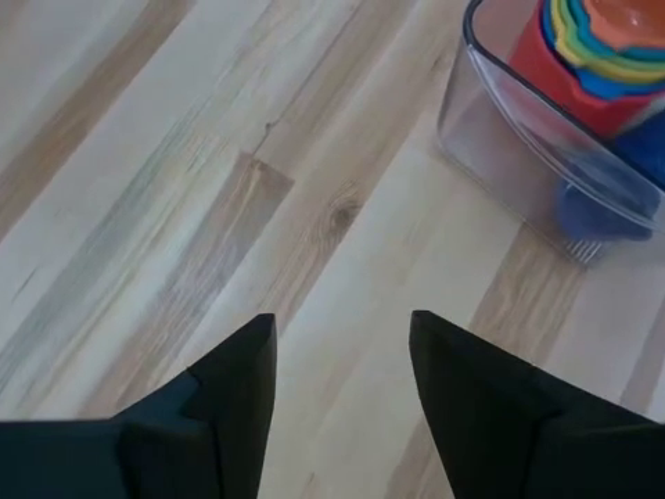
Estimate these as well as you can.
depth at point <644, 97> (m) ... 0.232
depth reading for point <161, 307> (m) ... 0.254
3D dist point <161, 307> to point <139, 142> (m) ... 0.109
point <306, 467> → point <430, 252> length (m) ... 0.139
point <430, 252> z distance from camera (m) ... 0.272
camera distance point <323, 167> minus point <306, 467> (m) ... 0.046
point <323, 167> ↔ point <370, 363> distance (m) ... 0.123
